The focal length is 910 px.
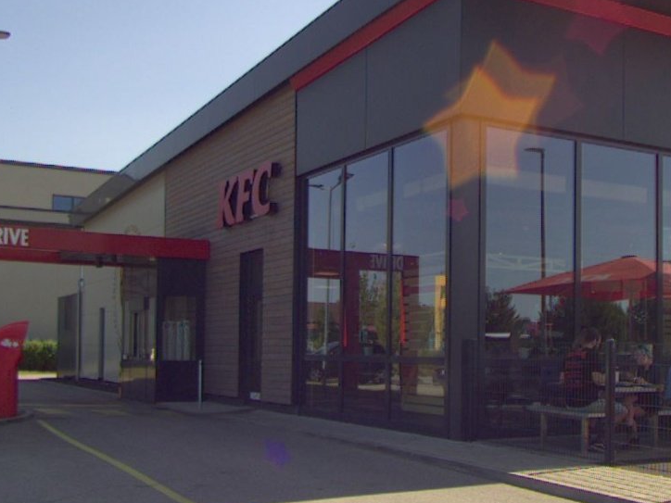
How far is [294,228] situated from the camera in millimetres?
16364

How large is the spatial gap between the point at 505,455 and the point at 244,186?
969cm

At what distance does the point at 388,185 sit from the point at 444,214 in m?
1.67

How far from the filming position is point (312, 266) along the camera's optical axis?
24.9 m

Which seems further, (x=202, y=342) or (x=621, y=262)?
(x=202, y=342)

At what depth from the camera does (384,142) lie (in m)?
13.7

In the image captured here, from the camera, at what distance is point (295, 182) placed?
54.1 ft

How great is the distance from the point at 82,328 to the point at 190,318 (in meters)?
12.3

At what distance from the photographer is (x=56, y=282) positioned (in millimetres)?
42450

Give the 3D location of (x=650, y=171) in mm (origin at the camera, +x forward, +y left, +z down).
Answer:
(13713, -4745, -1149)

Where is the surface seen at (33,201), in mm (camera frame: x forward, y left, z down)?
(42201, 13669, -2128)

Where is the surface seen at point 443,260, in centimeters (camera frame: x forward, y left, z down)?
(1211, -144, 12)

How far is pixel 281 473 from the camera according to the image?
8.91m

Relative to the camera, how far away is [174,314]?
20.2 meters

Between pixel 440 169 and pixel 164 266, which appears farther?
pixel 164 266

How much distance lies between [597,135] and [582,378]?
4.12 meters

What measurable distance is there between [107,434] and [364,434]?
3.41m

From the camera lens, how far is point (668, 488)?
7.71 metres

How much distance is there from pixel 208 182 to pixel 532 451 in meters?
12.0

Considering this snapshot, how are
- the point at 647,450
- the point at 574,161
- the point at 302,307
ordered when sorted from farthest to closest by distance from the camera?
the point at 302,307, the point at 574,161, the point at 647,450

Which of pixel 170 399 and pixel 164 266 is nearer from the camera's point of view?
pixel 170 399

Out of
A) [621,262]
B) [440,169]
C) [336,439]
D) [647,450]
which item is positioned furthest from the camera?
[621,262]

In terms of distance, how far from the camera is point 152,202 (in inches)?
962
